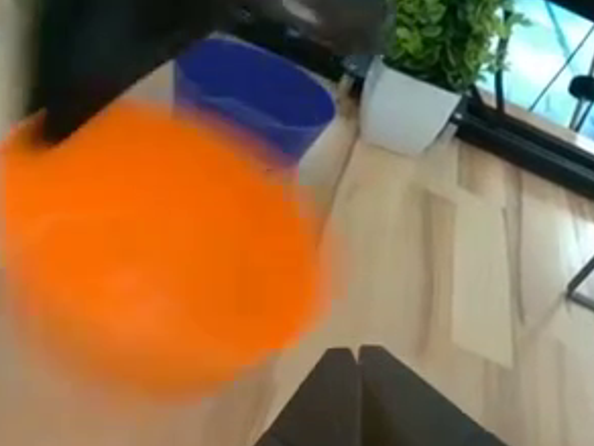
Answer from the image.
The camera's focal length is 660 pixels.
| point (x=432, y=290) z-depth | 420 mm |
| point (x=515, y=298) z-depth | 449 mm |
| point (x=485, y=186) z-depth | 574 mm |
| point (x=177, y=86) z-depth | 439 mm |
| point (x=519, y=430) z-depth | 344 mm |
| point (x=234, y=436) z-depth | 277 mm |
